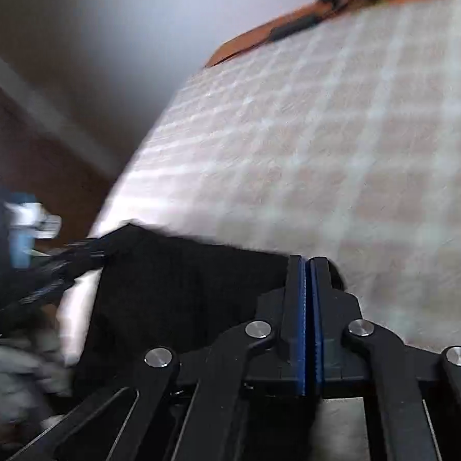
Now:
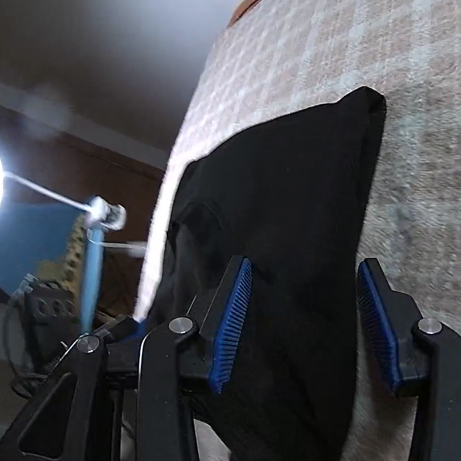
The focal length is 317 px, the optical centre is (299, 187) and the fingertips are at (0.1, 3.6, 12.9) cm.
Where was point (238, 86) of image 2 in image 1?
[206, 151]
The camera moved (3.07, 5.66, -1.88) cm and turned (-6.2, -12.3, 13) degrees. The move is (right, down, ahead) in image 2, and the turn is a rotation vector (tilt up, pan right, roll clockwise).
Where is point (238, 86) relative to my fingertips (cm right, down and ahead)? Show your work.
Match in image 1: (206, 151)
Lens distortion: too large to triangulate
Depth ≈ 32.2 cm
Right of the camera ≈ -6.5 cm
Down from the camera ≈ -10.7 cm
From the fingertips = (right, down, depth) - fingertips = (-6.5, -10.7, 32.2) - (0.1, 3.6, 12.9) = (-6.6, -14.3, 19.3) cm
Between the fingers? no
